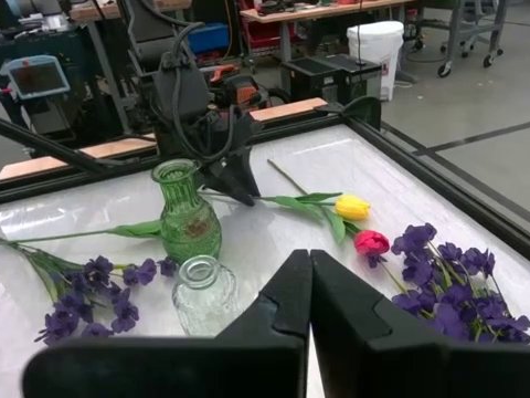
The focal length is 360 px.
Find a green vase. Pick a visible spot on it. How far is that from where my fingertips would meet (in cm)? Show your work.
Where the fingertips would meet: pixel (312, 261), depth ≈ 10.9 cm
Green vase: pixel (191, 230), depth ≈ 41.1 cm
Ahead = object depth - fingertip depth = 41.1 - 10.9 = 30.2 cm
Right of the fingertips ≈ -11.0 cm
Down from the fingertips ≈ 1.6 cm
Straight-line distance = √(ahead² + right² + down²) = √(30.2² + (-11.0)² + 1.6²) = 32.2 cm
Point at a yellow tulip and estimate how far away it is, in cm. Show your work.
Position in the image: (350, 206)
Edge pixels: (336, 200), (367, 215)
Size in pixels = √((367 - 336)² + (215 - 200)²) = 34 px
Real size ≈ 4.6 cm
Depth = focal length × real size / size in pixels = 360 × 4.6 / 34 = 48.7 cm
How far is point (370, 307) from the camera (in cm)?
6.9
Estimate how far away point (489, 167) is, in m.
2.119
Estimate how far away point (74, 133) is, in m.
2.597
